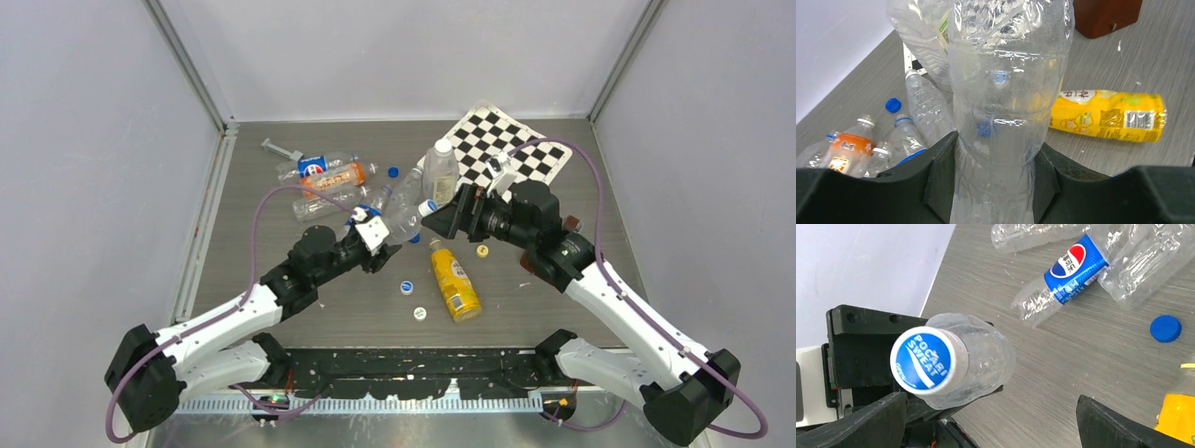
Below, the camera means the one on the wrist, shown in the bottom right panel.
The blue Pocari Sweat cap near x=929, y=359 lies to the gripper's left.
